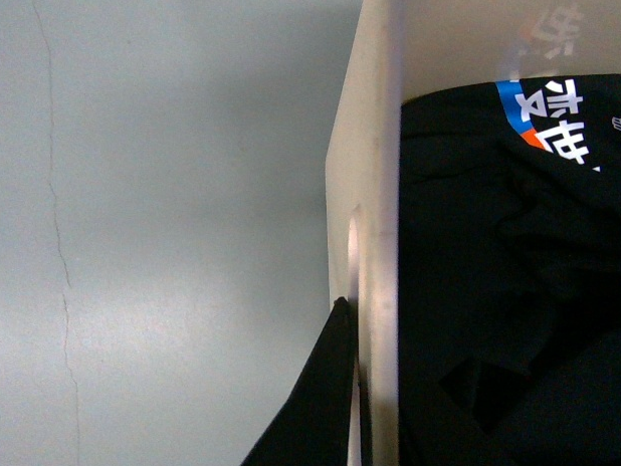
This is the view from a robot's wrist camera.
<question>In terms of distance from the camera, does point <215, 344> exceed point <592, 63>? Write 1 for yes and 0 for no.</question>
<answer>1</answer>
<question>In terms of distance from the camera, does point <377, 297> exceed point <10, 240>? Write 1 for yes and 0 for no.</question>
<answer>0</answer>
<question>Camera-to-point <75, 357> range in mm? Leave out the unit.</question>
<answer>279</answer>
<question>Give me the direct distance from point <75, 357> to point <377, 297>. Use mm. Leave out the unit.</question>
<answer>287</answer>
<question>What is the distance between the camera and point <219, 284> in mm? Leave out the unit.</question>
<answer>287</answer>
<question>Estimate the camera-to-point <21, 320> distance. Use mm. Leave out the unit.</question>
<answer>278</answer>
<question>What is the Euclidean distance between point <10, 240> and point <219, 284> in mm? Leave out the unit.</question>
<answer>150</answer>
